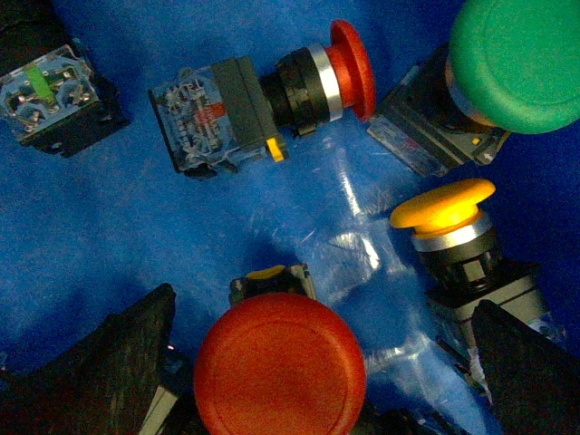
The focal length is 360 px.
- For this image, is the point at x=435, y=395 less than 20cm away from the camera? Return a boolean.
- True
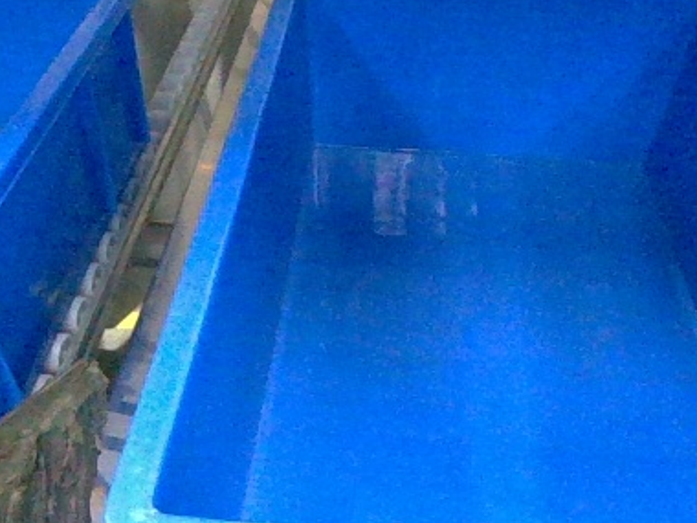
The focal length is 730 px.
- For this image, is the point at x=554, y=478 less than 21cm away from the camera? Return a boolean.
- False
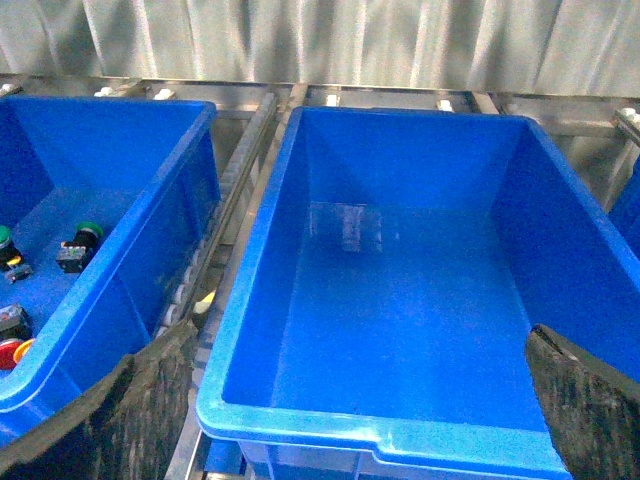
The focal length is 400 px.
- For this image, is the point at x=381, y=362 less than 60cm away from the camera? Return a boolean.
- True
